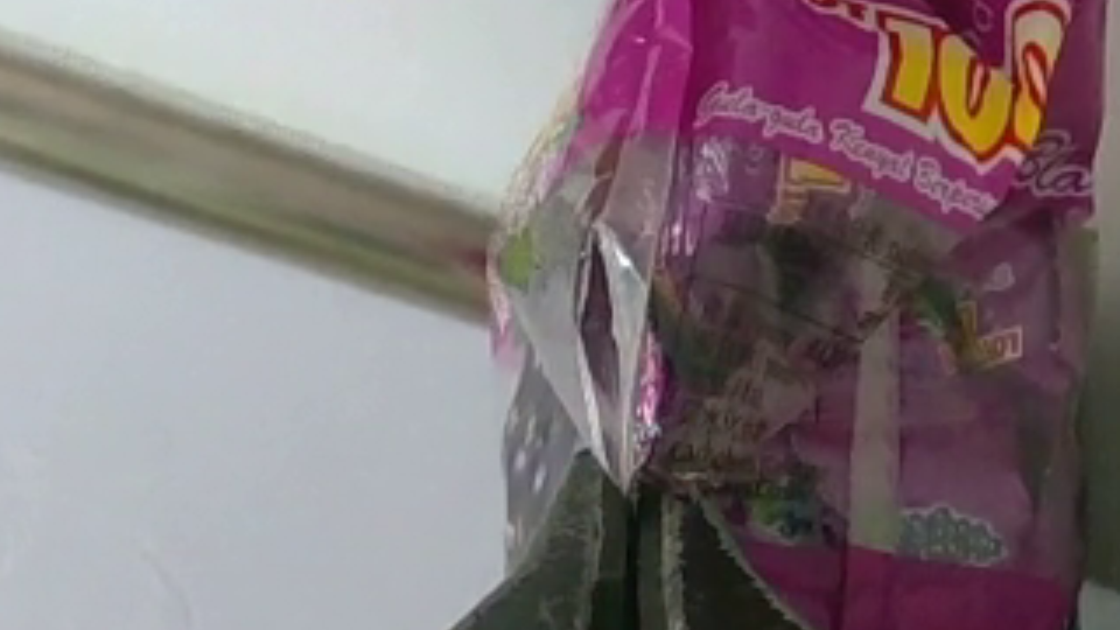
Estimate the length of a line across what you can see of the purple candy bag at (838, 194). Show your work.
Actual size ≈ 6.3 cm
Opposite edges: (519, 179), (1089, 207)
Size in pixels = √((1089 − 519)² + (207 − 179)²) = 571 px
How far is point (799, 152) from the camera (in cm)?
13.5
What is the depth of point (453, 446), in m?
0.69
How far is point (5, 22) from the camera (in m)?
0.67
